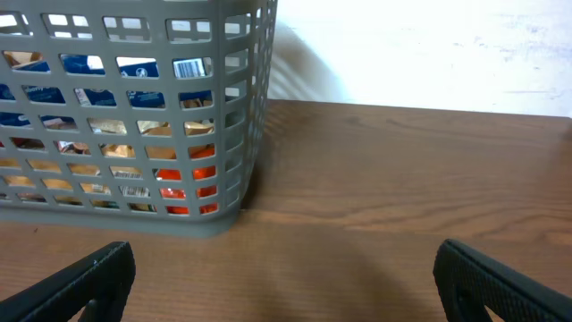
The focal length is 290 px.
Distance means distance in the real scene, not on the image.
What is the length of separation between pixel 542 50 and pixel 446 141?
260mm

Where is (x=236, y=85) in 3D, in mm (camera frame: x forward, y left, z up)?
(248, 40, 64)

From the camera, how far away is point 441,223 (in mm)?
336

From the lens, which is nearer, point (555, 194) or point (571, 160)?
point (555, 194)

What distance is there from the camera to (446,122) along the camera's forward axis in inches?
21.88

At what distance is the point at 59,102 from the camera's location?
207 mm

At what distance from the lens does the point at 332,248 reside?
0.301 m

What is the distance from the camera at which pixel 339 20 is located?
1.721 feet

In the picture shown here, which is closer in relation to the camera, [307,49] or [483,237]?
[483,237]

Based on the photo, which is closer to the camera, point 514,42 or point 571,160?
point 571,160

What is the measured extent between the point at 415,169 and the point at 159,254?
0.353m

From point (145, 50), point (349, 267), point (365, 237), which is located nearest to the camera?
point (145, 50)

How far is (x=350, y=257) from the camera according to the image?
29.3 cm

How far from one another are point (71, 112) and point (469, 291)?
0.805 feet

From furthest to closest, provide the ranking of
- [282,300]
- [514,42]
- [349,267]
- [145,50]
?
1. [514,42]
2. [349,267]
3. [282,300]
4. [145,50]

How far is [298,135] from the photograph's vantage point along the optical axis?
0.493 metres

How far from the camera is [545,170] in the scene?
43.3cm

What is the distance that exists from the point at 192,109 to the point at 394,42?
18.54 inches

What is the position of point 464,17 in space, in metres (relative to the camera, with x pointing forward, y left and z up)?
(0.506, -0.319, 0.251)

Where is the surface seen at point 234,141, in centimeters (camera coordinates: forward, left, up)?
(24.8, 4.2, 1.5)

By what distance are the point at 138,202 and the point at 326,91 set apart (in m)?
0.443

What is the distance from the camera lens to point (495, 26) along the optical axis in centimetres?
51.0
